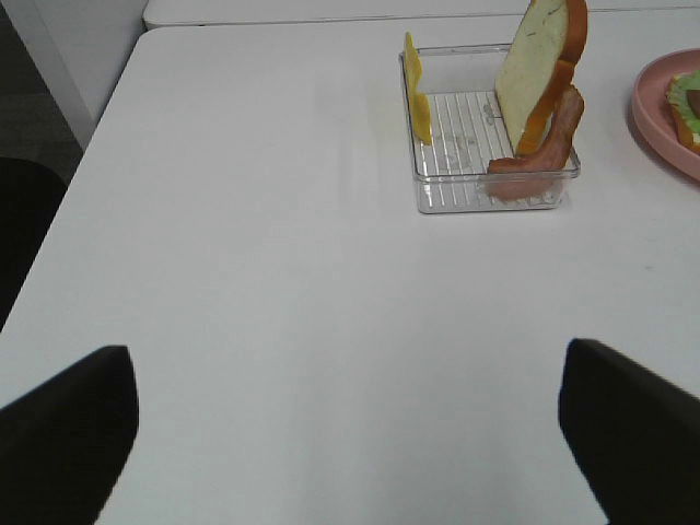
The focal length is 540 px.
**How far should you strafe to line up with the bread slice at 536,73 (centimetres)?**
About 17.2 cm right, I think.

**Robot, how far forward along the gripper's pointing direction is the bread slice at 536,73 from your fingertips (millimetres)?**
About 396 mm.

